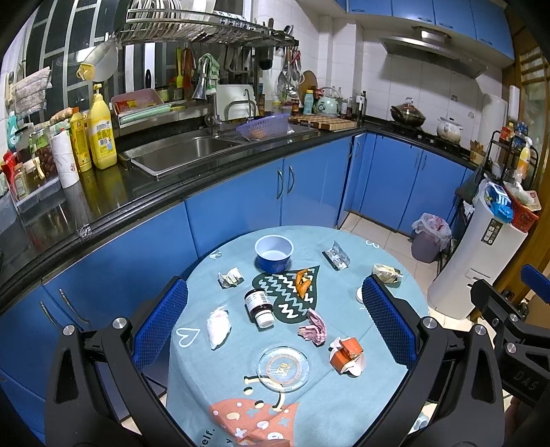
Operator: The orange peel at (303,280) is how far from the camera? (in millimetres) A rough figure will do. Return JSON.
Robot: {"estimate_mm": 438}
Operator: Tell me the depth offset from the orange-and-white carton at (345,354) to the beige wrapper at (387,273). (in millimetres) A rough figure will do. Return JSON.
Robot: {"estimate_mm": 132}
Operator: Estimate how far from the lens the pink crumpled wrapper at (315,327) is. (in millimetres) A rough figure will do. Return JSON.
Robot: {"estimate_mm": 333}
Operator: I need to know: is the white tissue wad at (217,327) over 530mm from the camera? Return JSON.
Robot: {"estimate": false}
